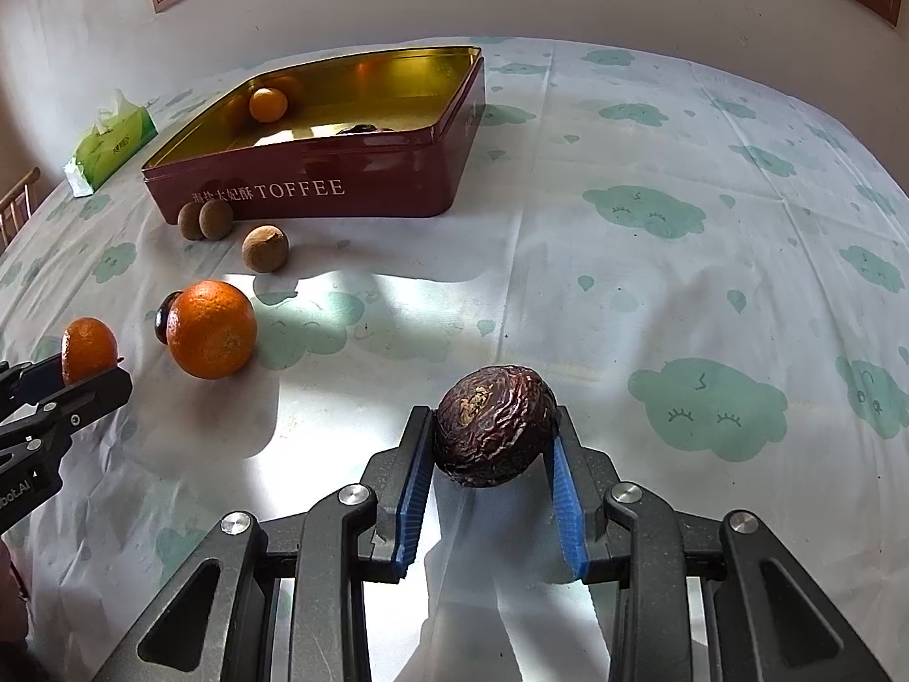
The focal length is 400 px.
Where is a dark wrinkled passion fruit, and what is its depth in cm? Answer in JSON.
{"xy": [496, 418], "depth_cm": 10.2}
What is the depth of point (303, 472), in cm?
12.5
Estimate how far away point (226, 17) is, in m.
0.537
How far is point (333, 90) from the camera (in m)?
0.316
